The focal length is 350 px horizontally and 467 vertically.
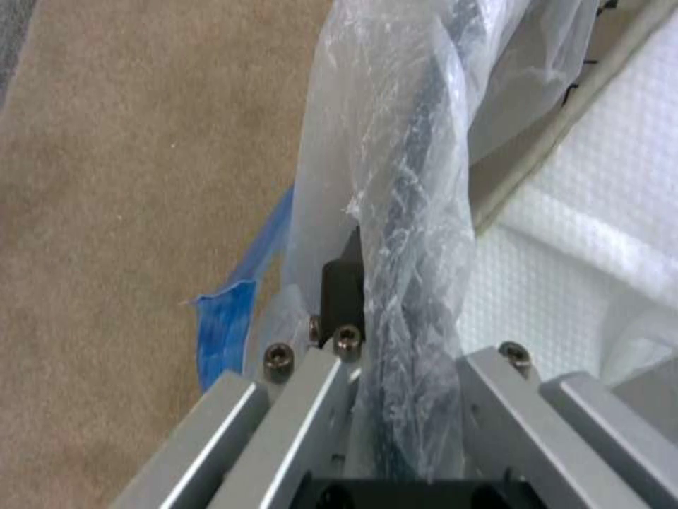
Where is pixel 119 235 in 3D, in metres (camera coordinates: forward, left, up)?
(0.396, 0.253, 0.017)

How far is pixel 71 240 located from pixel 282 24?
35.3cm

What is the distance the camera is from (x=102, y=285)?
1.255 ft

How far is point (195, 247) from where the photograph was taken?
409 mm

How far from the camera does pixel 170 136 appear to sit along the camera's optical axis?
0.433 metres

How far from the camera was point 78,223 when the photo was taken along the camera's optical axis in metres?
0.390

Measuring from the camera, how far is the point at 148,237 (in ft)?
1.316

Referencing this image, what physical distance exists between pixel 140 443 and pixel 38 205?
23.4cm

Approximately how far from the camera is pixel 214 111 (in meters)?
0.455

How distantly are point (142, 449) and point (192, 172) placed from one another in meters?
0.244

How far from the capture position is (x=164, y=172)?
1.381 feet

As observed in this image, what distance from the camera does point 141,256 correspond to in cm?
39.6

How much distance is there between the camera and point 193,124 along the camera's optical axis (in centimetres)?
44.4

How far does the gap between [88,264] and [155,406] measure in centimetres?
14.3

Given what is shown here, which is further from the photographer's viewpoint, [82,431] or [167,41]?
[167,41]

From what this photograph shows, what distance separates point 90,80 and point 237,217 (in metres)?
0.229

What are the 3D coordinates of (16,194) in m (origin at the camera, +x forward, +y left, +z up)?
(0.385, 0.363, 0.051)

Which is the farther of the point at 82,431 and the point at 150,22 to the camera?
the point at 150,22

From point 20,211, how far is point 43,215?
23mm

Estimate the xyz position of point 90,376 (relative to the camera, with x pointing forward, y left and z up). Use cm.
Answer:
(36.6, 26.6, -9.8)
